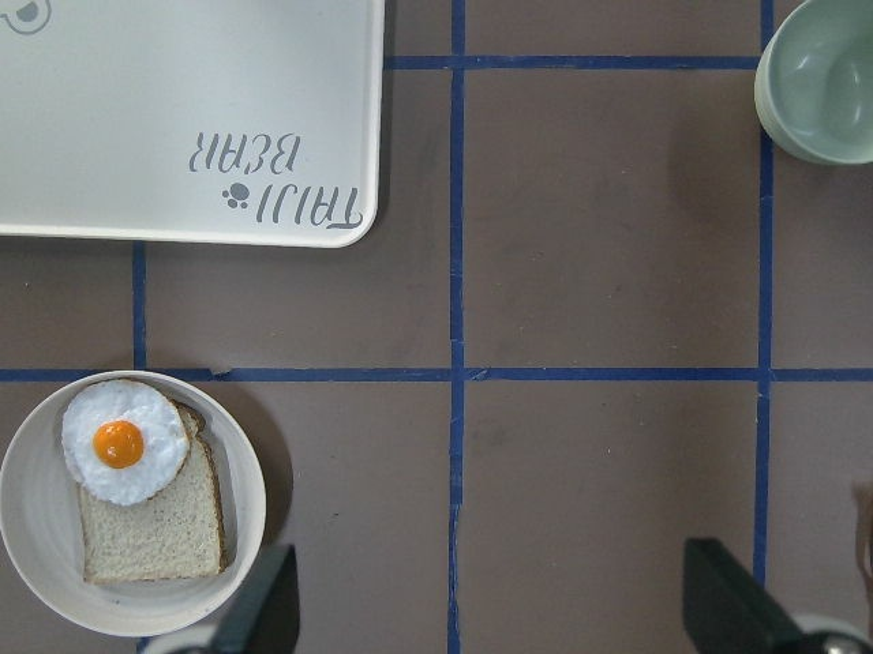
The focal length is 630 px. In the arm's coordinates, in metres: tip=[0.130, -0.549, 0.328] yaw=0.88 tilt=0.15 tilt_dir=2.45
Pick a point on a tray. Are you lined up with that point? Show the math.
Tray: pixel (210, 121)
Going straight down, the gripper lands at: (457, 416)
Offset right in the image ≈ -0.182 m
Offset up in the image ≈ 0.228 m
Image right, in the arm's axes = (cos(yaw), sin(yaw)) = (cos(0.88), sin(0.88)) = (0.637, 0.771)
Image up, in the arm's axes = (-sin(yaw), cos(yaw)) = (-0.771, 0.637)
Move = offset right × image right + offset up × image up = -0.182 × (0.637, 0.771) + 0.228 × (-0.771, 0.637) = (-0.292, 0.005) m
Target = tip + move = (0.130, -0.549) + (-0.292, 0.005) = (-0.162, -0.544) m
Distance to move = √((-0.292)² + 0.005²) = 0.292 m
Lined up (within 0.02 m)? 0.292 ≥ 0.02, so no
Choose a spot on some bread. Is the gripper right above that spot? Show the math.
Bread: pixel (168, 537)
Going straight down, the gripper lands at: (457, 416)
Offset right in the image ≈ -0.218 m
Offset up in the image ≈ -0.084 m
Image right, in the arm's axes = (cos(yaw), sin(yaw)) = (cos(0.88), sin(0.88)) = (0.637, 0.771)
Image up, in the arm's axes = (-sin(yaw), cos(yaw)) = (-0.771, 0.637)
Move = offset right × image right + offset up × image up = -0.218 × (0.637, 0.771) + (-0.084) × (-0.771, 0.637) = (-0.074, -0.222) m
Target = tip + move = (0.130, -0.549) + (-0.074, -0.222) = (0.056, -0.771) m
Distance to move = √((-0.074)² + (-0.222)²) = 0.234 m
Lined up (within 0.02 m)? 0.234 ≥ 0.02, so no
